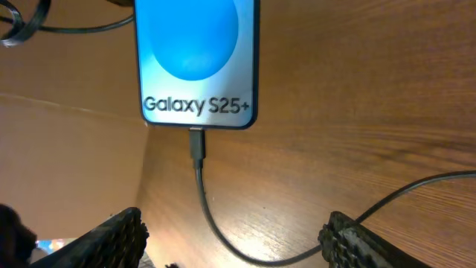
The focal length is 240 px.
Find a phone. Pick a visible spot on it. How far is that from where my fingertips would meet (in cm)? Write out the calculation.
Where the fingertips would meet: pixel (235, 221), depth ≈ 9.5 cm
Phone: pixel (197, 34), depth ≈ 13.2 cm
Forward = object depth - fingertip depth = 13.2 - 9.5 = 3.7 cm
Right of the fingertips ≈ -2.1 cm
Down from the fingertips ≈ -8.9 cm
Distance = √(forward² + right² + down²) = √(3.7² + (-2.1)² + (-8.9)²) = 9.9 cm
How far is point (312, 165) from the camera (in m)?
0.318
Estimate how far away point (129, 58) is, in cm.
81.0
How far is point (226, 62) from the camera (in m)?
0.132
